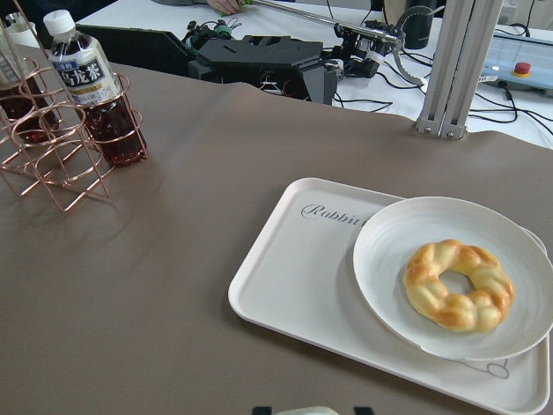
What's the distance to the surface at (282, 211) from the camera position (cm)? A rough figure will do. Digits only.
52
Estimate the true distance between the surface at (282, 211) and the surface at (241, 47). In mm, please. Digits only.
453
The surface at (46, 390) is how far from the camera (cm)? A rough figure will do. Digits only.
38
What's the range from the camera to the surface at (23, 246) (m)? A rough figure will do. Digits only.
0.51
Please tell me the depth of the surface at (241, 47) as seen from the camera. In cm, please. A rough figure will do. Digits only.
82
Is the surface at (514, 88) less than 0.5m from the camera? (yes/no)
no
